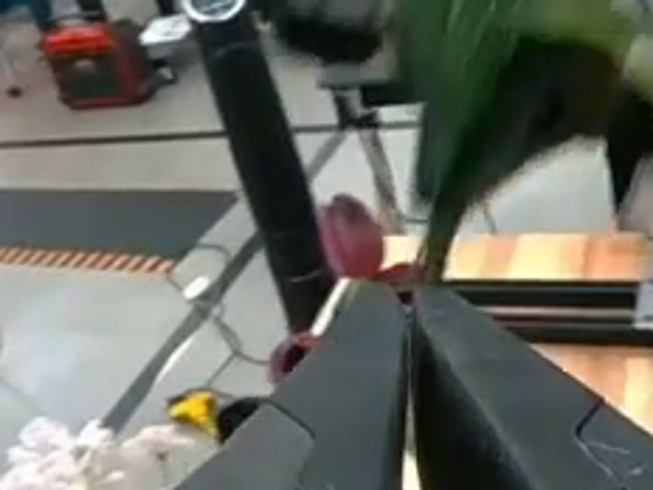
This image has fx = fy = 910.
Measure how much further back the spot at pixel column 37, row 263 is relative to the spot at pixel column 271, row 266. -> It's 1.20 metres deeper.
The spot at pixel column 198, row 119 — depth? -> 3.90 metres.
In this image, which is closer: the spot at pixel column 325, row 150 or the spot at pixel column 463, row 406? -> Looks like the spot at pixel column 463, row 406.
